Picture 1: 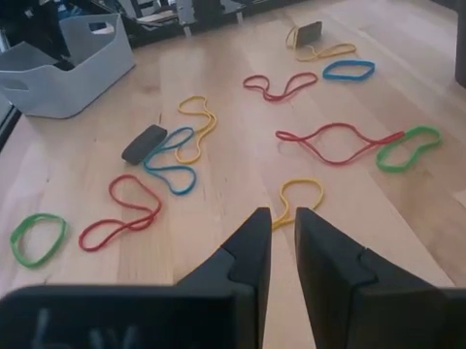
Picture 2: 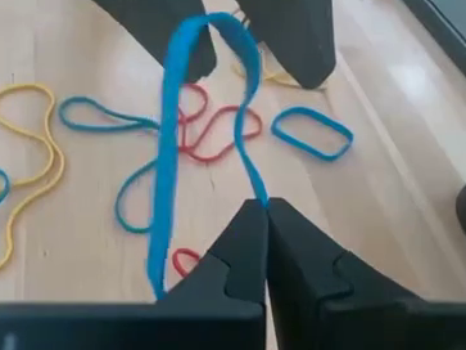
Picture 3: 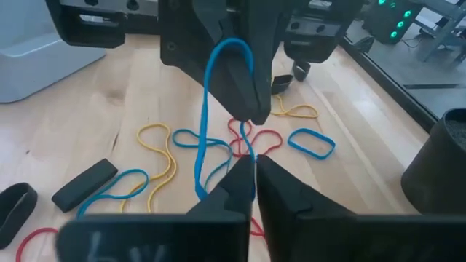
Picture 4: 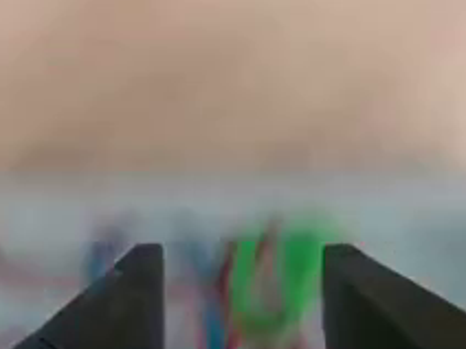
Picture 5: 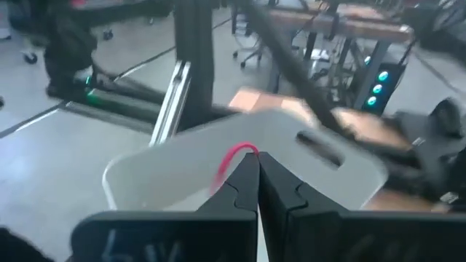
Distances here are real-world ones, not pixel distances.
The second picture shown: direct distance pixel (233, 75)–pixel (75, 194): 6.7 in
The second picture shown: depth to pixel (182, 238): 9.8 in
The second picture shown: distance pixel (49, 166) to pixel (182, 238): 3.6 in
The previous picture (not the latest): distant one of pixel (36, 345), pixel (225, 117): pixel (225, 117)
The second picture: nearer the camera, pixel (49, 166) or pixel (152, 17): pixel (152, 17)
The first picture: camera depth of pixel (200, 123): 15.6 in
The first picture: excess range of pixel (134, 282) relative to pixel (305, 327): 2.1 in
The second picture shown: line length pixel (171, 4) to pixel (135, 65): 9.5 in
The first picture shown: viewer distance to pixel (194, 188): 12.4 in
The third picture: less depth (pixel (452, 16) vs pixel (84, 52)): pixel (84, 52)
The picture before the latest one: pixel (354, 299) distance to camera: 3.6 in
